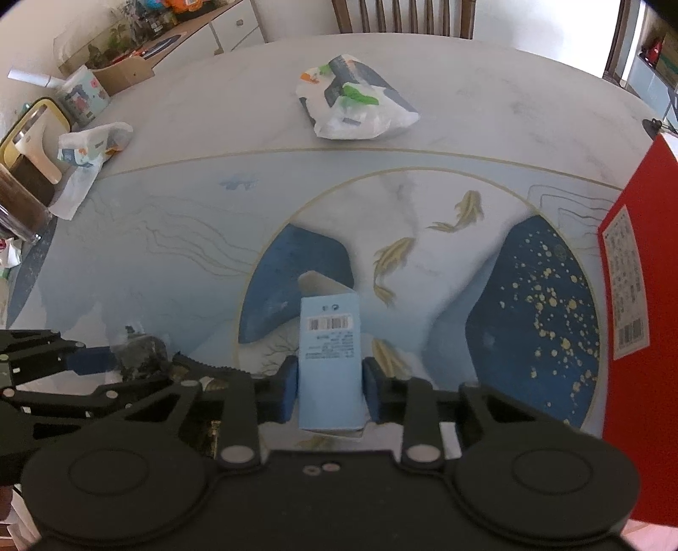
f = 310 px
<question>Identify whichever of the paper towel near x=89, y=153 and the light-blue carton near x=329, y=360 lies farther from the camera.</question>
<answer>paper towel</answer>
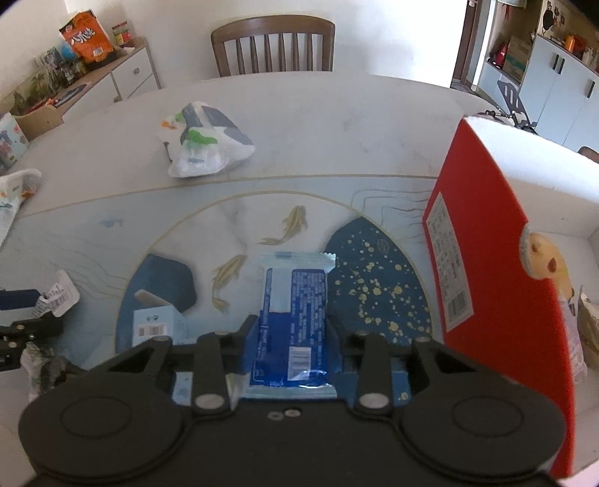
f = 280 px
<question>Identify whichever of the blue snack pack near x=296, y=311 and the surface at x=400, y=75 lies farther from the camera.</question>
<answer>surface at x=400, y=75</answer>
